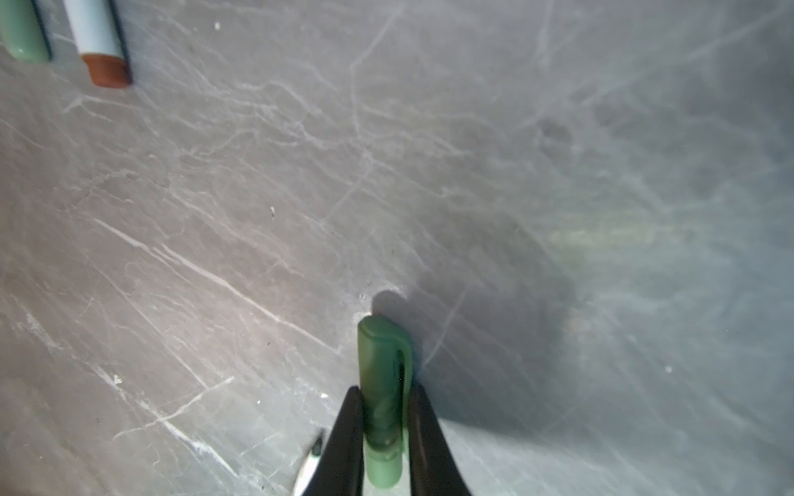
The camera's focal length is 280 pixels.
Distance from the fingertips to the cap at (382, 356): 2.4 centimeters.
